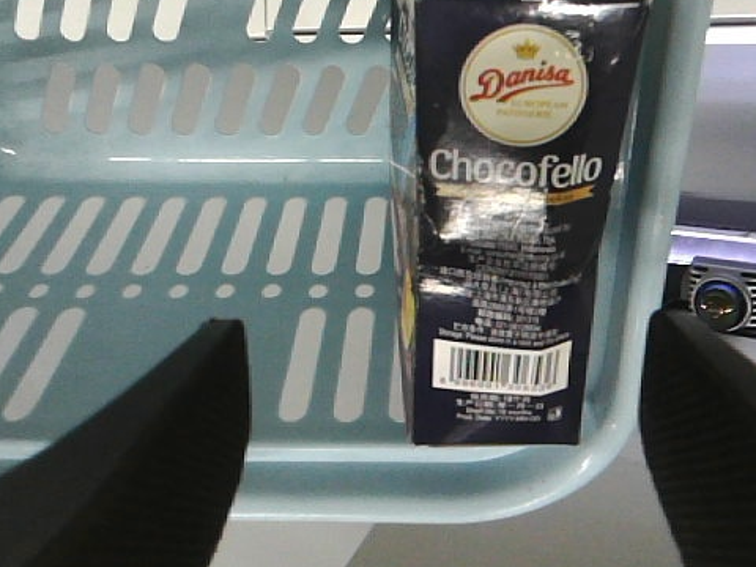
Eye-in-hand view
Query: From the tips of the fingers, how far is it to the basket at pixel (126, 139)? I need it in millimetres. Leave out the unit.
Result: 249
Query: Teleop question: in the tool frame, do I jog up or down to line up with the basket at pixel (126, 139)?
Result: down
